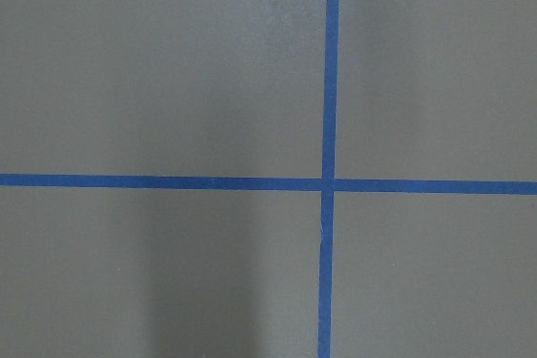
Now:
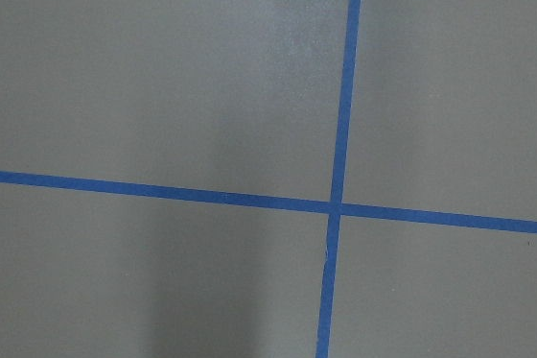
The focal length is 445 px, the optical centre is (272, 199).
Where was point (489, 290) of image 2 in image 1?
[493, 257]
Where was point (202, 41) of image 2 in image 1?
[174, 18]
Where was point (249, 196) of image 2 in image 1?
[238, 179]
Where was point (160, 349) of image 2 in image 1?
[161, 341]
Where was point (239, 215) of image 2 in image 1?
[228, 200]
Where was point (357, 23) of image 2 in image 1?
out of view
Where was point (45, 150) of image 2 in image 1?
[22, 147]
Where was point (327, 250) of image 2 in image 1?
[322, 228]
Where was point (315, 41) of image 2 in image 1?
[295, 7]
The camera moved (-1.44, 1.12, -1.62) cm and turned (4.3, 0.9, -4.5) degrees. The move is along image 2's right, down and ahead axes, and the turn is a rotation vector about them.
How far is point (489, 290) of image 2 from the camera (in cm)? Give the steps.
Match in image 1: (493, 257)
Lens distortion: small
Corrected for the turn = (493, 257) rotated by (-4.3, -0.9, 4.5) degrees = (481, 308)
Disparity in y = 308 − 290 = 18 px
Pixels from centre = 308 − 199 = 109 px
Depth = (focal length × move down − pixels from centre × move ahead) / disparity = (445 × 1.12 − 109 × (-1.62)) / 18 = (498.4 − (-176.58)) / 18 = 674.98 / 18 = 37.5 cm
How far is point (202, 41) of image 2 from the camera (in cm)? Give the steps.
Match in image 1: (174, 18)
Lens distortion: small
Corrected for the turn = (174, 18) rotated by (-4.3, -0.9, 4.5) degrees = (182, 48)
Disparity in x = 182 − 202 = -20 px
Pixels from centre = 182 − 272 = -90 px
Depth = (focal length × move right − pixels from centre × move ahead) / disparity = (445 × (-1.44) − (-90) × (-1.62)) / (-20) = (-640.8 − 145.8) / (-20) = -786.6 / (-20) = 39.3 cm
